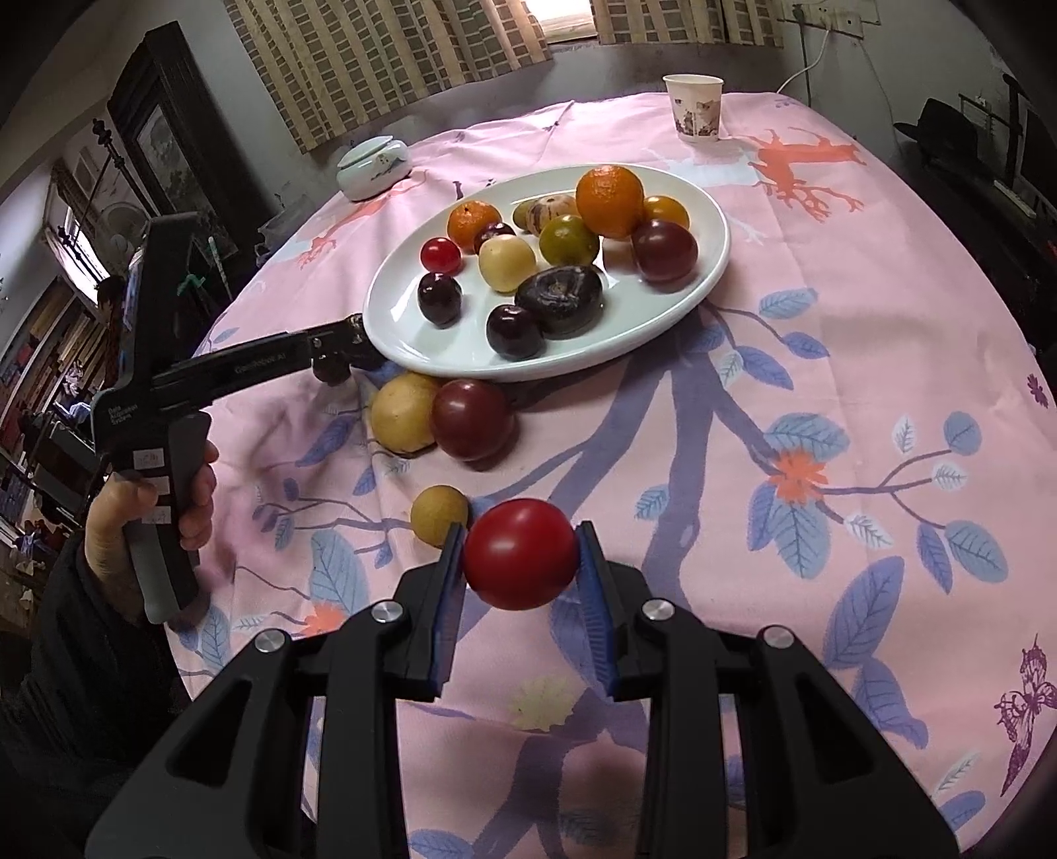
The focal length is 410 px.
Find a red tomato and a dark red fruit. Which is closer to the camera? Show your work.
Red tomato: at (519, 553), depth ≈ 10.0 cm
Dark red fruit: at (512, 329), depth ≈ 20.7 cm
Depths: 10.0 < 20.7
Answer: red tomato
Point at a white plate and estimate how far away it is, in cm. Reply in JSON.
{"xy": [592, 347], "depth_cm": 17.3}
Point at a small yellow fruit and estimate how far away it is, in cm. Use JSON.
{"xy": [438, 508], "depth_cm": 17.1}
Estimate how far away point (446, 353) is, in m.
0.244
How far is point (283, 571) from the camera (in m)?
0.195
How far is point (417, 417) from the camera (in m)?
0.199
